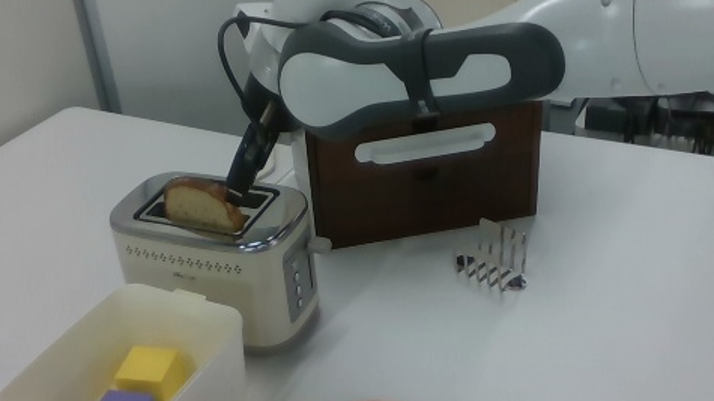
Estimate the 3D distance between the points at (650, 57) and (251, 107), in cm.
43.4
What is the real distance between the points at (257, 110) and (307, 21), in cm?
13.2
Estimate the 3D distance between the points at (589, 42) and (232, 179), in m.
0.450
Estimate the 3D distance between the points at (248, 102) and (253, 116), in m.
0.015
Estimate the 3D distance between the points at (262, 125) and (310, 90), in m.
0.201
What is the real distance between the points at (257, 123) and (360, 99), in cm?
22.9
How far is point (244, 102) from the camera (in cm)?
97.1
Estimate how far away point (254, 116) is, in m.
0.963
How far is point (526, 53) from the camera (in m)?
0.681
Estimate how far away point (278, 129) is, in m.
0.969
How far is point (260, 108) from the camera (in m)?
0.954
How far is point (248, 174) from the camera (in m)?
0.978
